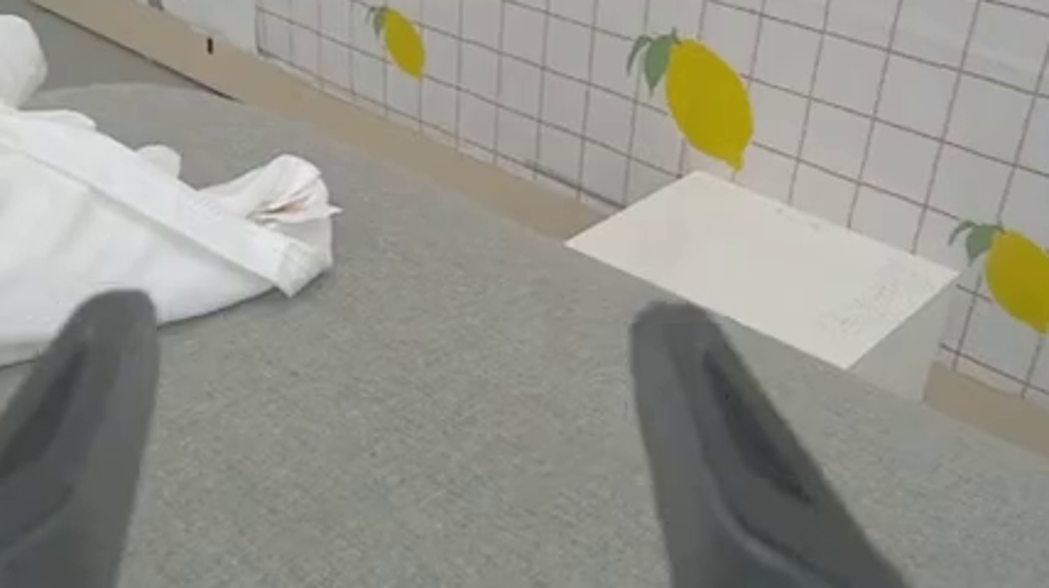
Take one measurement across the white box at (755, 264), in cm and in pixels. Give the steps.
True span: about 23.5 cm
Edge pixels: (621, 211), (941, 338)
Apparent span = sqrt((941 - 621)^2 + (338 - 211)^2) = 344 px
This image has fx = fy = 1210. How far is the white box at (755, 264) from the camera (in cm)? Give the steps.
Depth = focal length * true span / apparent span = 1210 * 23.5 / 344 = 82.7 cm
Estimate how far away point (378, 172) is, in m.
0.518
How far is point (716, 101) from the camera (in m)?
0.940
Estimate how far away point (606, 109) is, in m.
1.021
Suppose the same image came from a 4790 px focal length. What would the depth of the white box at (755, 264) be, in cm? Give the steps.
Depth = focal length * true span / apparent span = 4790 * 23.5 / 344 = 327.2 cm
